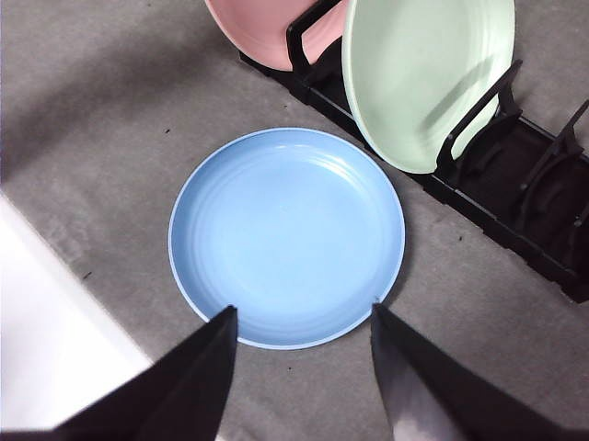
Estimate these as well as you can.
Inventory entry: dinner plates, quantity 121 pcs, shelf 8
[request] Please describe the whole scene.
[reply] A light blue plate lies flat on a speckled grey surface, with two dark gripper fingers reaching in from the bottom. Above and to the right is a black rack holding a pale green plate and a pink plate. A white surface shows in the lower left corner.
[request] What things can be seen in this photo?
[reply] Three plates, a black rack, gripper fingers, a white surface
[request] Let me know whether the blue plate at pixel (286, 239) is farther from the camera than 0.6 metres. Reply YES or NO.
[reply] NO
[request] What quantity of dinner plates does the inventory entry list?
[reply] 121 pcs
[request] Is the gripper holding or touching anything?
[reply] The gripper doesn't appear to be holding anything; its fingers are open near the edge of the blue plate.
